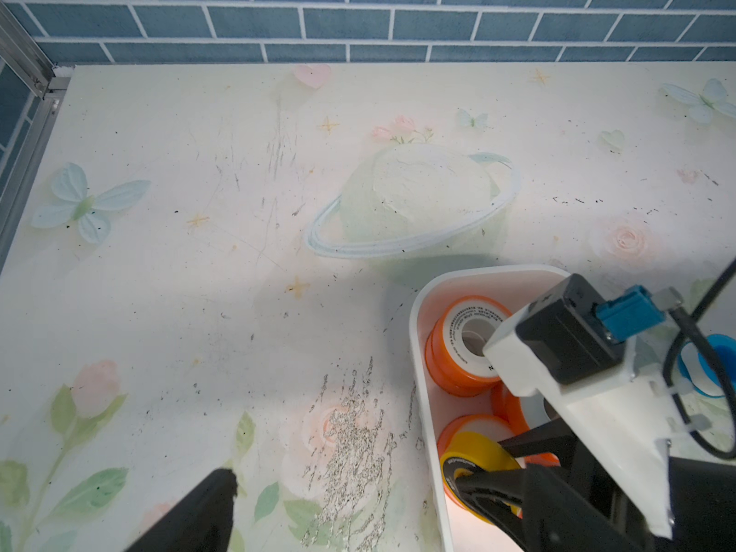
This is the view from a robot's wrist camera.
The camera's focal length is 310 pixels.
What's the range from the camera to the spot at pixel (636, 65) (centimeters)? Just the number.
51.3

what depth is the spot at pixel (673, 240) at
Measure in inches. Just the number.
14.5

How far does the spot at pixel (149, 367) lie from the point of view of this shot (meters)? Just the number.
0.290

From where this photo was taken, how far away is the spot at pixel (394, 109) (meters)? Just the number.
0.443

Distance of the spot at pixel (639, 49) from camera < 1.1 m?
Yes.

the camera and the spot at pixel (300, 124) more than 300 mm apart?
Yes.

